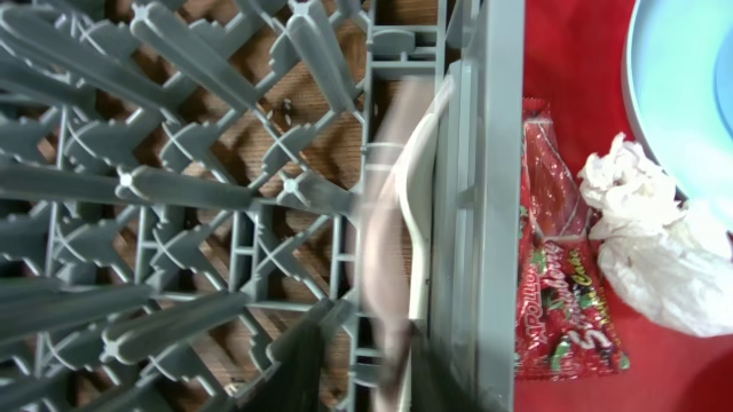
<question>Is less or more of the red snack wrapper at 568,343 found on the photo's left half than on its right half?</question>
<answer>less</answer>
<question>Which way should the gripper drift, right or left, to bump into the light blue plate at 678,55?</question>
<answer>right</answer>
